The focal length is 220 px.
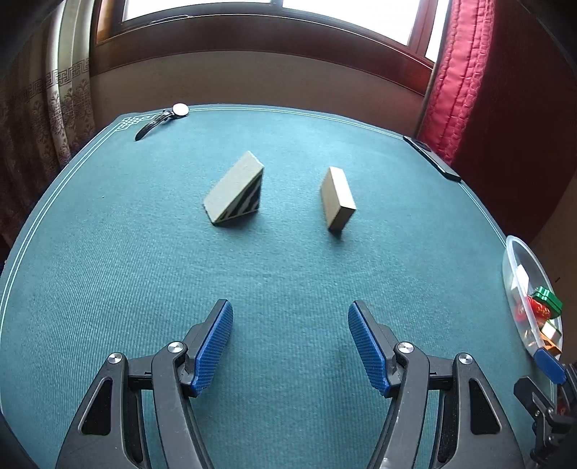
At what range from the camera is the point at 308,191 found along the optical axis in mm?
215

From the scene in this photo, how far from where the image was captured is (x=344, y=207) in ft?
0.547

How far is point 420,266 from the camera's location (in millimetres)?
180

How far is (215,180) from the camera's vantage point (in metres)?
0.204

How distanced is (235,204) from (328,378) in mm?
137

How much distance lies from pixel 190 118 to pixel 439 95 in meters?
0.622

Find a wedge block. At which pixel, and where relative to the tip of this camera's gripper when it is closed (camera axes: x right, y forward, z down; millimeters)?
(234,195), offset (-40, 30, -72)

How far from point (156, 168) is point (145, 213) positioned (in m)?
0.075

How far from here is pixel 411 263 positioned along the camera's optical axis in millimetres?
180

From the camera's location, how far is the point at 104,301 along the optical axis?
0.358 feet

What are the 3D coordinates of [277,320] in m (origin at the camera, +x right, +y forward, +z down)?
(-0.007, 0.129, 0.047)

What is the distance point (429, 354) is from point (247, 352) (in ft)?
0.427

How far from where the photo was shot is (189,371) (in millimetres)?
64

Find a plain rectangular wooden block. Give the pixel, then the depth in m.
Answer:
(337, 204), 0.172 m

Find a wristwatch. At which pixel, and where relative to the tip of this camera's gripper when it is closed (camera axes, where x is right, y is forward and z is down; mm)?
[162, 119], offset (-199, 138, -232)

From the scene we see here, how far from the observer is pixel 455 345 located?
0.133 m

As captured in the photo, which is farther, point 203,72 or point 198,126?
point 203,72

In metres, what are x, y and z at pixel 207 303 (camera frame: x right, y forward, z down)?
(-0.050, 0.128, 0.037)
